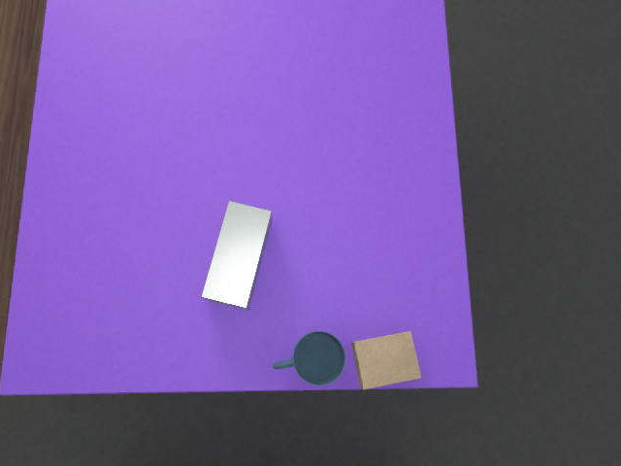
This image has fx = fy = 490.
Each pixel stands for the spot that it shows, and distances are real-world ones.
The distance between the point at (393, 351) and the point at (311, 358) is 13.1 centimeters.
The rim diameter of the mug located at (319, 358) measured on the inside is 7.8 centimeters.
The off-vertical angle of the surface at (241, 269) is 90 deg.
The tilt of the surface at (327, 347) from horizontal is 0 deg.
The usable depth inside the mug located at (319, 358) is 5.6 centimeters.
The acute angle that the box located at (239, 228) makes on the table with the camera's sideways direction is 77 deg.
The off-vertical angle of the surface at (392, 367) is 90 deg.
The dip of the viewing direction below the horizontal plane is 77 deg.
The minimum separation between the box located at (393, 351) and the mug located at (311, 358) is 2.1 centimeters.
